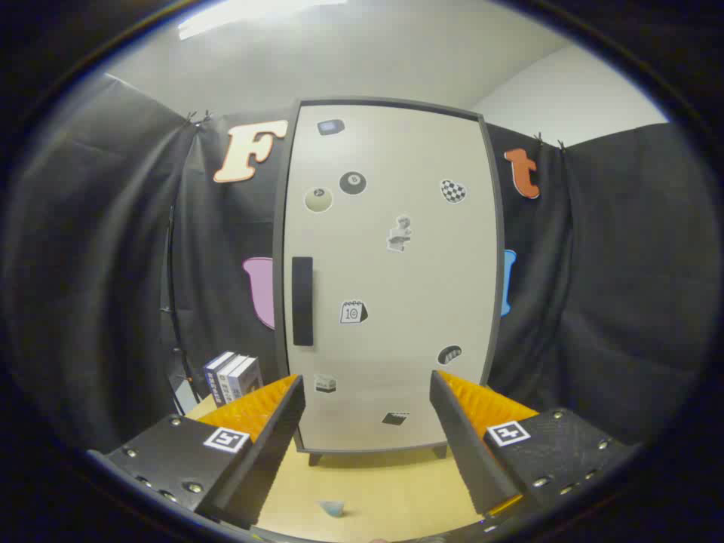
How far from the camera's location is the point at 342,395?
1.255 ft

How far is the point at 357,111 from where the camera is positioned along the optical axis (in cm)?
37.0

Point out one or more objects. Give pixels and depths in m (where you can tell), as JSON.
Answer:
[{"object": "bright light strip", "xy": [241, 16]}, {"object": "tabletop", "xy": [399, 482]}, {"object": "cabinet", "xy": [392, 279], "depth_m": 0.374}, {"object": "dark vertical handle", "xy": [303, 301], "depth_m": 0.350}]

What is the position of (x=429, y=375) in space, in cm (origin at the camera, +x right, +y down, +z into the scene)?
(11.9, 21.2, 39.1)

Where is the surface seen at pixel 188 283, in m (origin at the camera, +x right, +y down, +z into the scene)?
(-0.653, 0.046, 0.768)

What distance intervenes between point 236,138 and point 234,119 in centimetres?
14.3

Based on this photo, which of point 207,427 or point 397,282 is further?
point 397,282

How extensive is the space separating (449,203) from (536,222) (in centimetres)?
78.0

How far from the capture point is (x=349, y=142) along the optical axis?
0.364 meters

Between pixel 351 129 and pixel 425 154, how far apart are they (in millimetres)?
137

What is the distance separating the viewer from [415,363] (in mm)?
387

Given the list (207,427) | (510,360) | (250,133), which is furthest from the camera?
(510,360)

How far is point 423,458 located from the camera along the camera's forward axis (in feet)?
1.482

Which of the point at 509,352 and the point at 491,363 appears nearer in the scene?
the point at 491,363

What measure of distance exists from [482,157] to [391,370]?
1.545ft

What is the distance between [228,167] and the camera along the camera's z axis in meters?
0.767

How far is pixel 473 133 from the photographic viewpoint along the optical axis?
0.380m

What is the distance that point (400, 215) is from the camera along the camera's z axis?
36.9 cm
